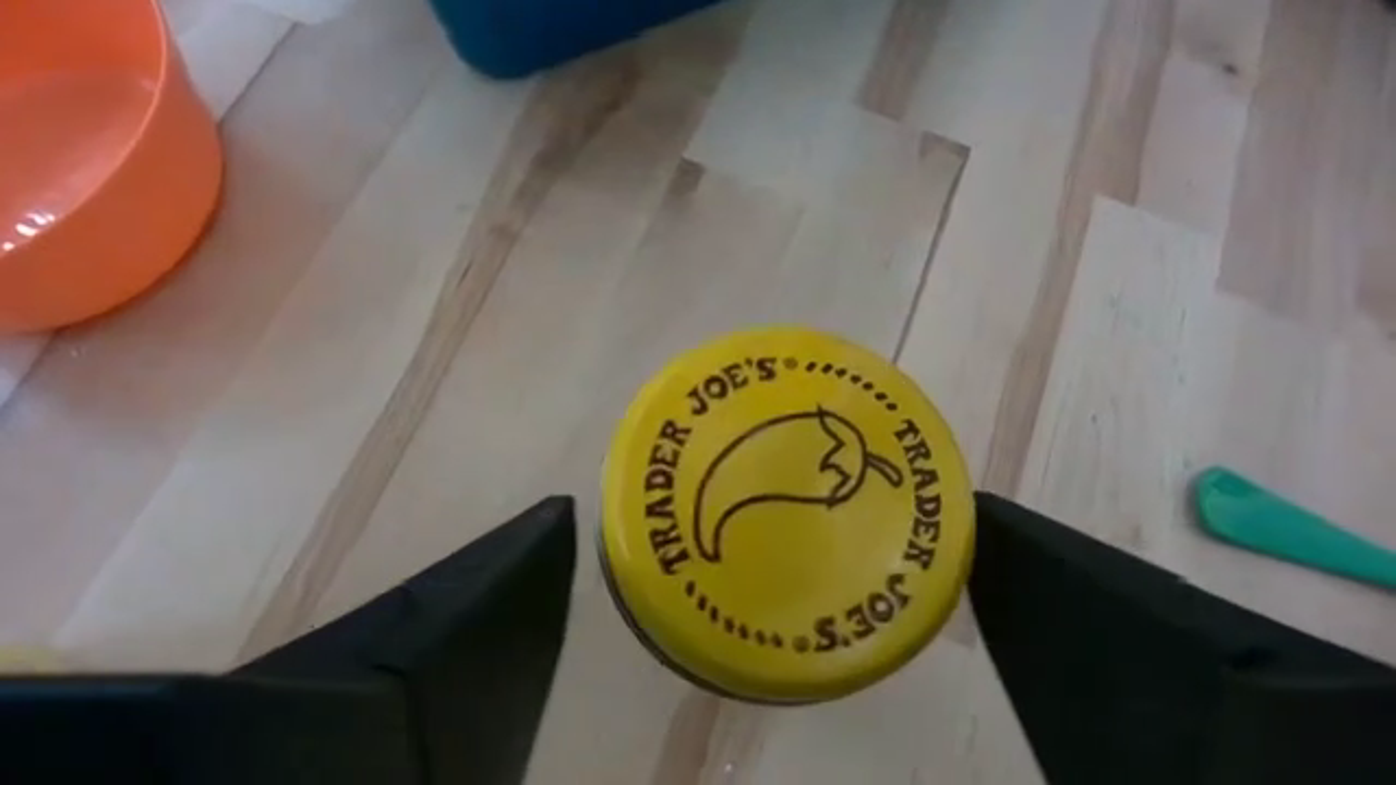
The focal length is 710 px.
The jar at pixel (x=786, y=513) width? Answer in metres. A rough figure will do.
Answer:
0.05m.
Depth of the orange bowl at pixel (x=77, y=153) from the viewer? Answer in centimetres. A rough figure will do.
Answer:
22cm.
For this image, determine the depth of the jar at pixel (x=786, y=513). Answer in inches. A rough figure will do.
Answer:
3in.
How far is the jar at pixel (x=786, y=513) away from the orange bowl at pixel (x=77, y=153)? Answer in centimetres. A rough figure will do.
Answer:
26cm.
